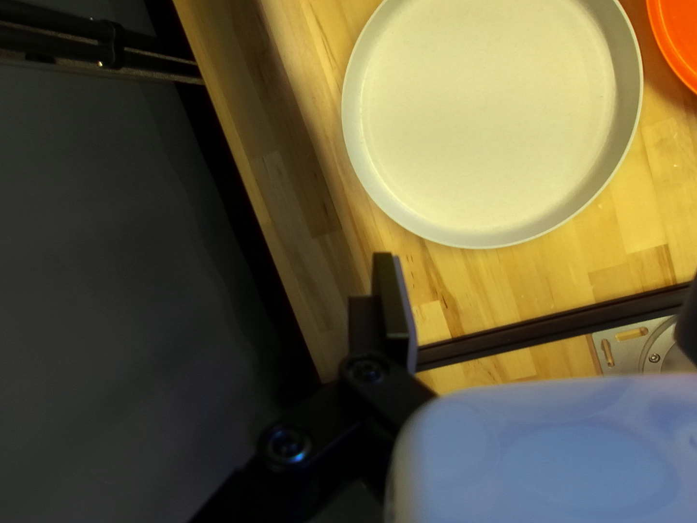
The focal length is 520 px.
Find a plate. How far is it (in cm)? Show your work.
Pixel: (492, 87)
Edge pixels: (342, 124), (636, 124)
Size in pixels = 636 - 342 = 294 px
Actual size ≈ 24.8 cm
Depth = focal length × actual size / size in pixels = 520 × 24.8 / 294 = 43.9 cm
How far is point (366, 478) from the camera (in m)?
0.108
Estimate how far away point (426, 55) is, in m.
0.463
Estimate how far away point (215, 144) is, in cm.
67.4
